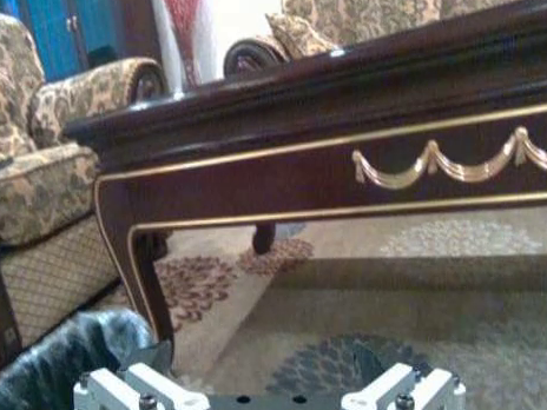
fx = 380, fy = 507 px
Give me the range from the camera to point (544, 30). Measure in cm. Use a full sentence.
From the lens, point (544, 30) is about 49.8 centimeters away.
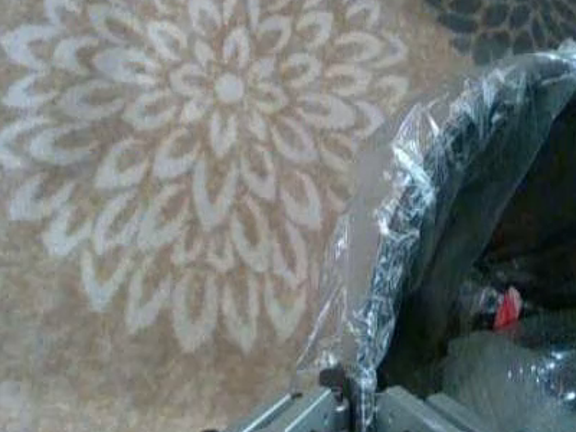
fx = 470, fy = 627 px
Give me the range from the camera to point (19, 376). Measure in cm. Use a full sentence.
From the lens, point (19, 376) is about 39.1 centimeters away.
